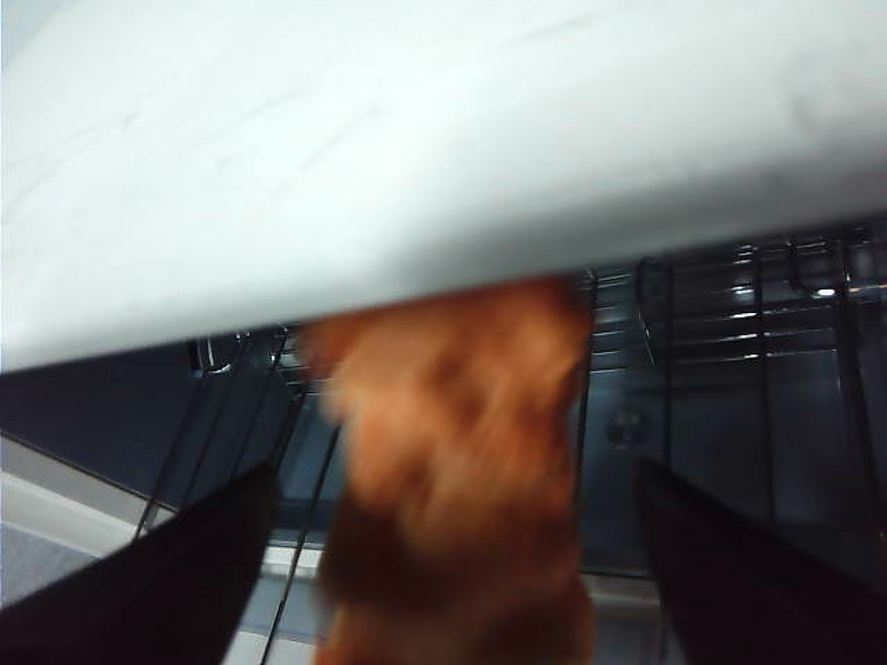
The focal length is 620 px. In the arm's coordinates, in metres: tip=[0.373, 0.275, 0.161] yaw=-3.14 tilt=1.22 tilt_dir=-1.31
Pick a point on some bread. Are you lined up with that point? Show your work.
Bread: pixel (456, 414)
Going straight down, the gripper lands at: (459, 480)
Offset right in the picture ≈ 0.017 m
Offset up in the picture ≈ -0.008 m (measured parallel to the ground, though from here the point appears above the landing spot)
Picture right, in the arm's axes = (cos(yaw), sin(yaw)) = (cos(-3.14), sin(-3.14)) = (-1.000, -0.002)
Picture up, in the arm's axes = (-sin(yaw), cos(yaw)) = (0.002, -1.000)
Move = offset right × picture right + offset up × picture up = 0.017 × (-1.000, -0.002) + (-0.008) × (0.002, -1.000) = (-0.017, 0.008) m
New position = tip + move = (0.373, 0.275) + (-0.017, 0.008) = (0.356, 0.283) m
Length of the move = √((-0.017)² + 0.008²) = 0.019 m
Lined up (within 0.02 m)? 0.019 < 0.02, so yes
